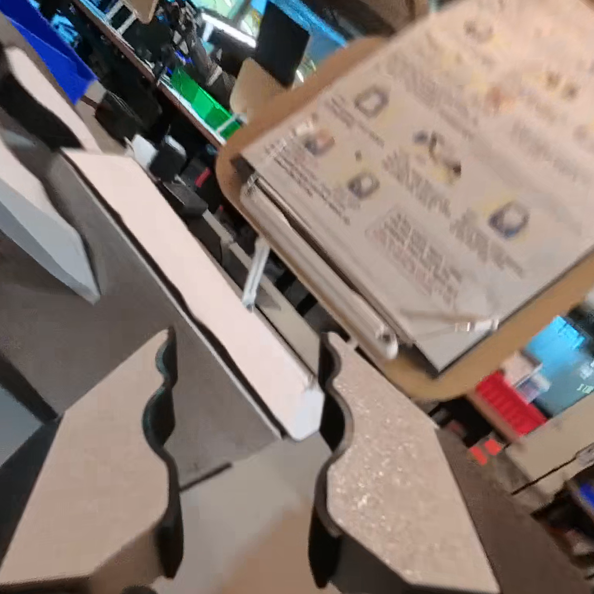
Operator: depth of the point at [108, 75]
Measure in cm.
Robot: 285.3cm
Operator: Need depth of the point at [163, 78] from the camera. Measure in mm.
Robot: 2615mm
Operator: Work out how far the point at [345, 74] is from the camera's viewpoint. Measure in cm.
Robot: 49.0cm
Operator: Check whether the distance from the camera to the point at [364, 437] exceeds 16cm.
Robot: nope
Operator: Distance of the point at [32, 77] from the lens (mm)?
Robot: 210mm
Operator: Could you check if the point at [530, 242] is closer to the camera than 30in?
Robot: yep
